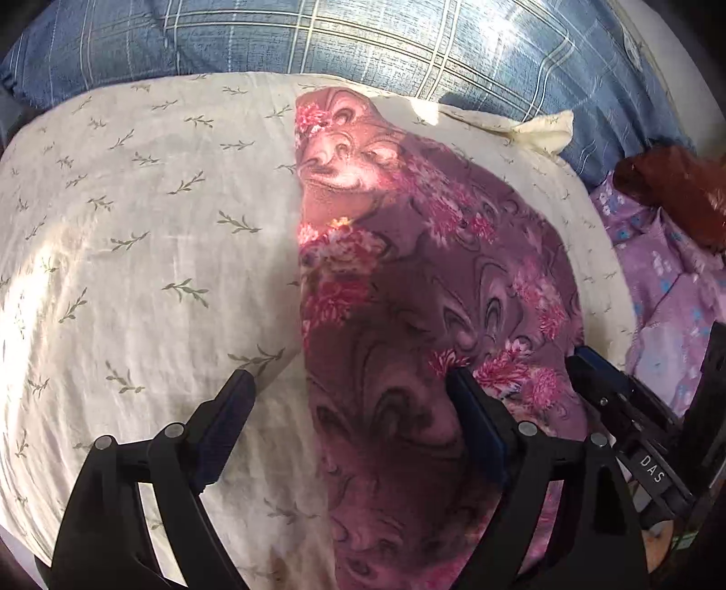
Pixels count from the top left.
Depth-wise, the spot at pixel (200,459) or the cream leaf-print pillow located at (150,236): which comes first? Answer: spot at pixel (200,459)
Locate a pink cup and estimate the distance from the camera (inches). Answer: Not in view.
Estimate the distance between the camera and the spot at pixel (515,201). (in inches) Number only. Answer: 6.8
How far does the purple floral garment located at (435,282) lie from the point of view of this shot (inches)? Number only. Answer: 4.3
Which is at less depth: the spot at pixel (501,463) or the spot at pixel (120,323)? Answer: spot at pixel (501,463)
